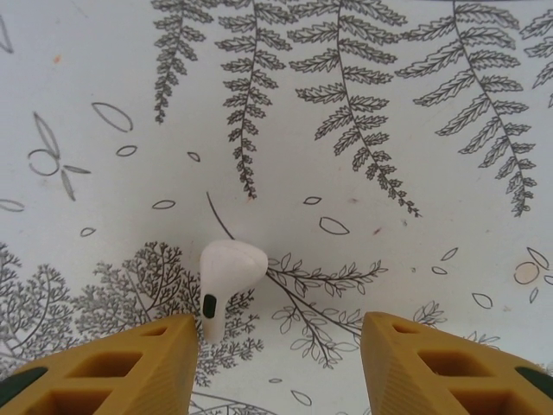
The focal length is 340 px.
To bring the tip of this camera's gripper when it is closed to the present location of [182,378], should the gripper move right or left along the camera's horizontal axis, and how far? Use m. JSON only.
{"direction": "left", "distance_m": 0.024}

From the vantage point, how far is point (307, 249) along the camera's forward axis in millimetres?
91

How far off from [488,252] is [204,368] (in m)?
0.089

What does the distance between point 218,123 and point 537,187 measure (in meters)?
0.084

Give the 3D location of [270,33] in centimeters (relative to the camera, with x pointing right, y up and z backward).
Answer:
(-0.2, 3.8, -7.4)

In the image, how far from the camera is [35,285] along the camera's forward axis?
0.300 ft

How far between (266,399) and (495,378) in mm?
71

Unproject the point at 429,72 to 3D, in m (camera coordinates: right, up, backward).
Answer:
(0.035, 0.031, -0.078)

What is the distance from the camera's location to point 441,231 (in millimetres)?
92

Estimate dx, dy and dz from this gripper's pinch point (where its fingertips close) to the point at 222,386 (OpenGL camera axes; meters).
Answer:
(-0.018, -0.022, -0.012)

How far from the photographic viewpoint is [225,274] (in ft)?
0.275

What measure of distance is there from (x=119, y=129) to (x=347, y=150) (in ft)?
0.179

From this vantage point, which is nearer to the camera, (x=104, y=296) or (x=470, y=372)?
(x=470, y=372)

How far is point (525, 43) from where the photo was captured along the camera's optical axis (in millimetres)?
77

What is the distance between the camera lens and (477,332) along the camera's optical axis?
0.103 m

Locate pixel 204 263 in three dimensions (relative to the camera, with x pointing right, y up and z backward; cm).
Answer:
(-1.8, -1.4, -8.6)

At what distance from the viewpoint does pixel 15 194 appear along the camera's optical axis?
0.083m

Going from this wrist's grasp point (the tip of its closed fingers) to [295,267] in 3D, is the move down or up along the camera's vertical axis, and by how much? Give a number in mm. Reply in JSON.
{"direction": "up", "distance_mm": 18}

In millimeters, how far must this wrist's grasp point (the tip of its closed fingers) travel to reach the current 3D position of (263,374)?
22

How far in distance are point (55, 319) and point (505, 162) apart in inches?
5.06

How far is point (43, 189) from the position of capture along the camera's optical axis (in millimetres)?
83

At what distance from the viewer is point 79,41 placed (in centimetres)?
7.3
